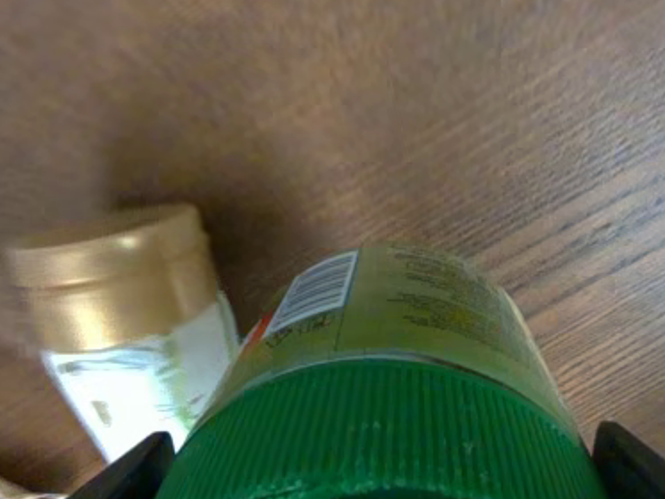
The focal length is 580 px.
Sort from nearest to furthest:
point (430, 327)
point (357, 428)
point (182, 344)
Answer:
point (357, 428) < point (430, 327) < point (182, 344)

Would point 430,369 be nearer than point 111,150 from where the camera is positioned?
Yes

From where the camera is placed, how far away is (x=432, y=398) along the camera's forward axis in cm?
7.7

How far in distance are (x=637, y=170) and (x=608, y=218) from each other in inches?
0.68

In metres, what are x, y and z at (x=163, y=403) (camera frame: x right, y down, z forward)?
(-0.042, 0.038, 0.148)

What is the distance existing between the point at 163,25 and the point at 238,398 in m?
0.14

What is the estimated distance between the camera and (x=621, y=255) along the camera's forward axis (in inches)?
7.03

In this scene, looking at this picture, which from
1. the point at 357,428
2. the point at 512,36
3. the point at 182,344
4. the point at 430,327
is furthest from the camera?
the point at 512,36

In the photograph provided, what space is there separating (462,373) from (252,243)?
0.12 meters

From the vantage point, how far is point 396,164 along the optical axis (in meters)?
0.18

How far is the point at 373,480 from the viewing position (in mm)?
63

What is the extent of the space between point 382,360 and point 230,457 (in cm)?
2.4

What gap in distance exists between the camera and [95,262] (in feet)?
0.47

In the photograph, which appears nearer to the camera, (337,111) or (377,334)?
(377,334)

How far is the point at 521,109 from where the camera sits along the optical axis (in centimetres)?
17.4

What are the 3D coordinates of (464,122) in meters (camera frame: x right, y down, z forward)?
(0.041, -0.039, 0.176)

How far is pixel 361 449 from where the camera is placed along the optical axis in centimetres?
6.7

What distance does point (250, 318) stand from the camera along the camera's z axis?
193 mm

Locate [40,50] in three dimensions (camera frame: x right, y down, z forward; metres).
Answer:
(-0.088, -0.060, 0.184)

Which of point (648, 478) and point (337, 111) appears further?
point (337, 111)

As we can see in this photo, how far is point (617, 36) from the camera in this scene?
0.548ft

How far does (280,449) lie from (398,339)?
27mm

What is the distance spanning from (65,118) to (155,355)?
87 mm
